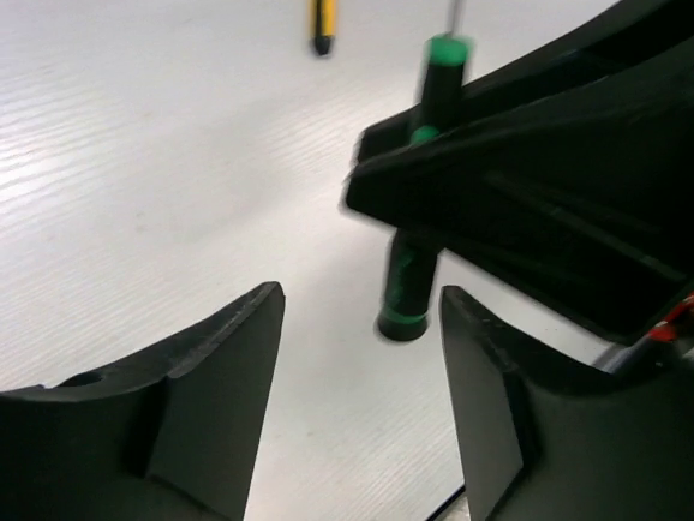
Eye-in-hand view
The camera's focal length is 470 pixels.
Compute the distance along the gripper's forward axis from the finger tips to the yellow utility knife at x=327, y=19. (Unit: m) Around 0.205 metres forward.
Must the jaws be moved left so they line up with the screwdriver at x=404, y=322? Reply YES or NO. NO
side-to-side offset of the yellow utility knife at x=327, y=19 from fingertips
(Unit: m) I'd say 0.028 metres to the left.
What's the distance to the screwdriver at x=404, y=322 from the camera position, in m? Looks like 0.152 metres.
